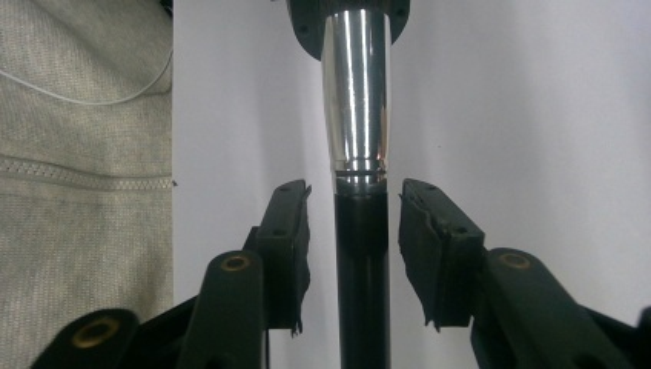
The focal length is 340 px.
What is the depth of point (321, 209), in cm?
17.3
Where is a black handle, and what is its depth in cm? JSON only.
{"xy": [361, 260], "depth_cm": 7.9}
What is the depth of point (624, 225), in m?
0.161
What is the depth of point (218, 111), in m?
0.186
